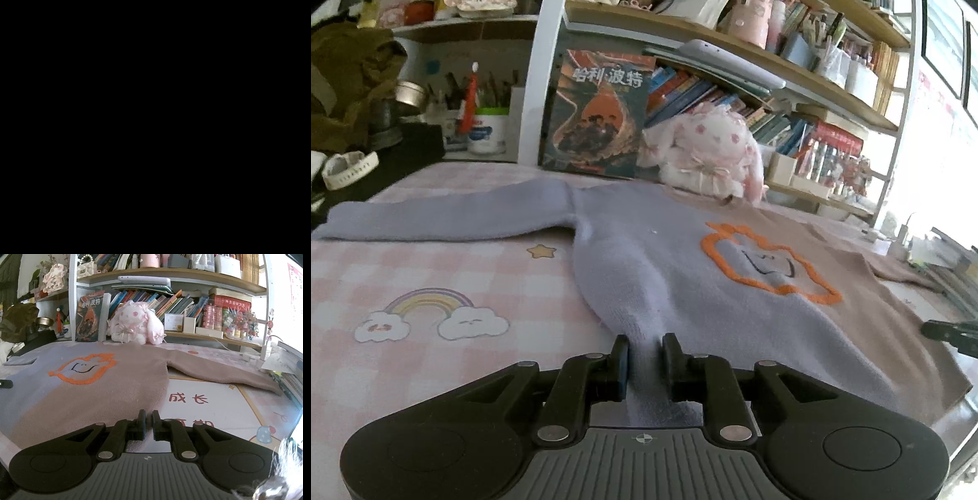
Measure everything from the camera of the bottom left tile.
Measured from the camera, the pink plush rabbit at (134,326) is 49.2 cm away.
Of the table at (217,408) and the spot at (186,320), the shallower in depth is the table at (217,408).
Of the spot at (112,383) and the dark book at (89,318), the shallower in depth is the spot at (112,383).
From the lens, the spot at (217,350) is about 49.6 cm away.
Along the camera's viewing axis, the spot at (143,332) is 49.7 cm out.
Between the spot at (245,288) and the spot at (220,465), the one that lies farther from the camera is the spot at (245,288).
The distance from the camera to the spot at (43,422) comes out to 13.1 cm.
